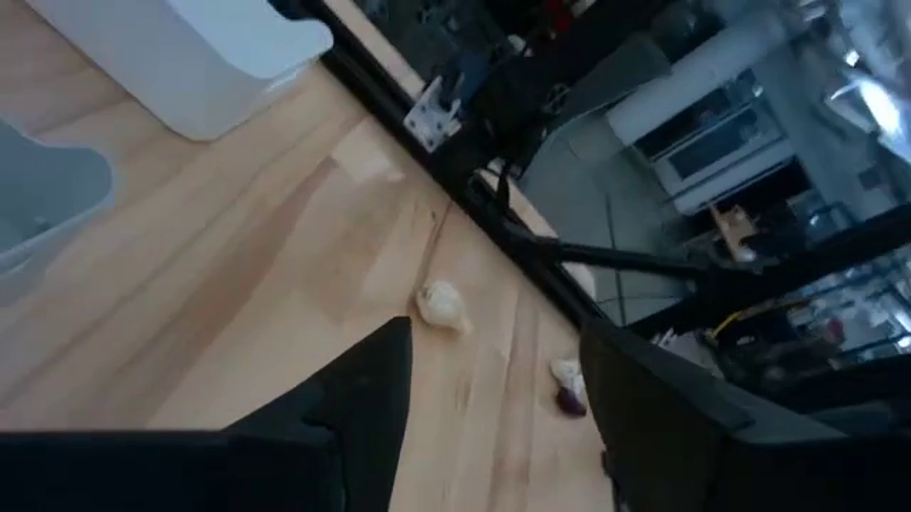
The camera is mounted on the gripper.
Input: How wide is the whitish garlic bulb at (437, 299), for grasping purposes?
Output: approximately 4.0 cm
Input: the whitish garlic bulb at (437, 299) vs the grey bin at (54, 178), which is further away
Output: the whitish garlic bulb
